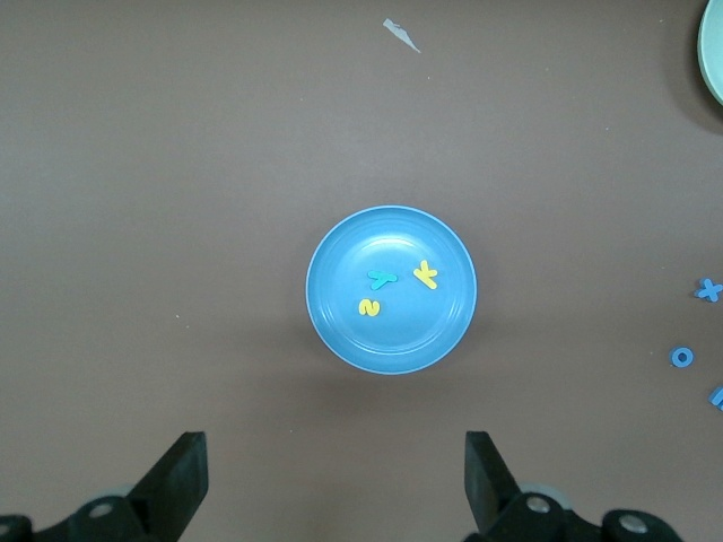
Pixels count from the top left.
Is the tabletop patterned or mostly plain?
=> It is mostly plain, with a few tiny specks and a pale scuff-like patch near the top.
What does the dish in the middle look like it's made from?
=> It looks like it is made of shiny plastic.
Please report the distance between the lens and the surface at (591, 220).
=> roughly 51.9 centimeters
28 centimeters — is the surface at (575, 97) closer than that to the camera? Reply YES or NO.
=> NO
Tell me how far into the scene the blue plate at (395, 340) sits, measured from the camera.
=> roughly 52.8 centimeters
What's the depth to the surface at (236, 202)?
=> roughly 52.7 centimeters
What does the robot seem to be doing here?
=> Probably sorting small letters onto plates
